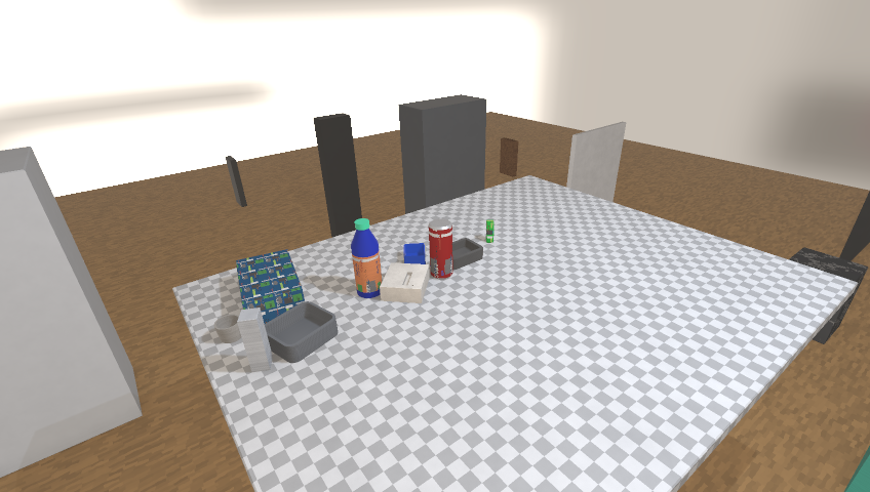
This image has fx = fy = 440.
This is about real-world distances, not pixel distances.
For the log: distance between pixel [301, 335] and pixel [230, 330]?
13 centimeters
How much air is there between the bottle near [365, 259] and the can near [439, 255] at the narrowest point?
12 centimeters
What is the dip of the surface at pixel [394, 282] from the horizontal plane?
1°
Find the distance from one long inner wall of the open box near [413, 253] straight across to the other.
5 centimeters
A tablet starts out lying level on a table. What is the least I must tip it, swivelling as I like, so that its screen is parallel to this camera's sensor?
62°
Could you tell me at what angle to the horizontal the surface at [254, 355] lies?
90°
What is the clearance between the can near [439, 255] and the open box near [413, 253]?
3 centimeters
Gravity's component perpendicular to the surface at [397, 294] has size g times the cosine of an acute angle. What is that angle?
90°
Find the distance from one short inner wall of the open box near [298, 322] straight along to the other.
10 centimeters
